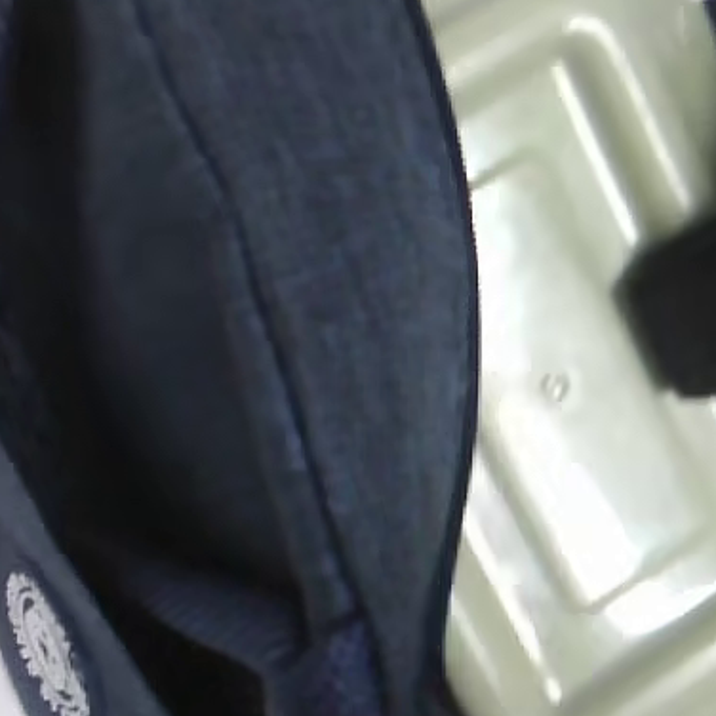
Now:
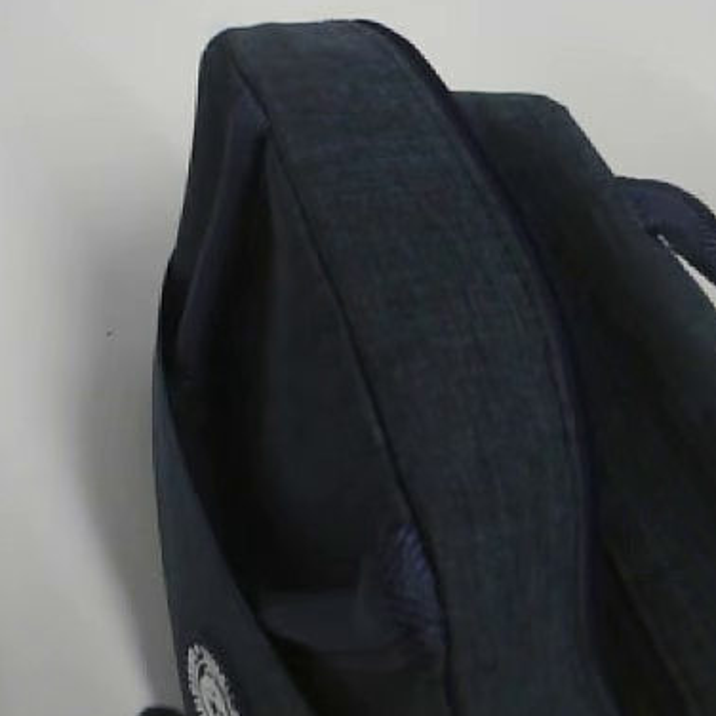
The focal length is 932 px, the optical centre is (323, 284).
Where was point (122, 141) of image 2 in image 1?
out of view
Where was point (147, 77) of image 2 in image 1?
out of view
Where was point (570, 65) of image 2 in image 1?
out of view
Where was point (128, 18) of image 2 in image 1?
out of view
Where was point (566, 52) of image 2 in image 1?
out of view
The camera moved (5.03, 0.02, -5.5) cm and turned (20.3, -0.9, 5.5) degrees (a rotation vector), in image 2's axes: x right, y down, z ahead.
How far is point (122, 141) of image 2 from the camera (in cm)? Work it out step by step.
Match in image 1: out of view, so can't triangulate
Estimated depth ≈ 37.9 cm
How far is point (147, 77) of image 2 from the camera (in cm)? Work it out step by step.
Match in image 1: out of view, so can't triangulate
Estimated depth ≈ 39.7 cm
